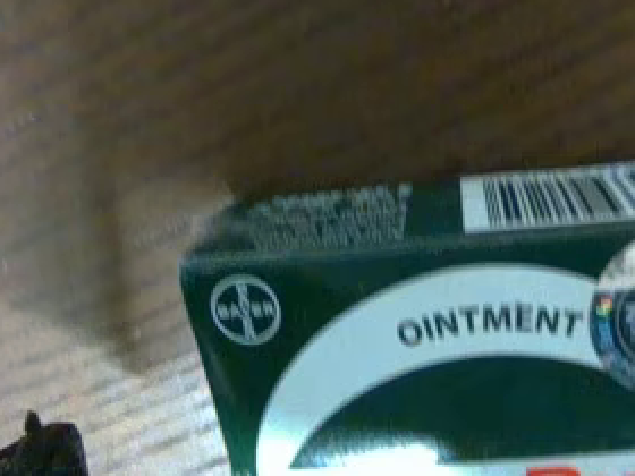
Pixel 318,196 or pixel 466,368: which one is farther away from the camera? Pixel 318,196
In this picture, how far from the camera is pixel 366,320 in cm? 7.7 centimeters
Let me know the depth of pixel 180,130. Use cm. 10.1 centimeters
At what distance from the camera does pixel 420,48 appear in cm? 9.2 centimeters
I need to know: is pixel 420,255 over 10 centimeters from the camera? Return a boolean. False
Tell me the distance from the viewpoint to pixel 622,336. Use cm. 7.2 centimeters
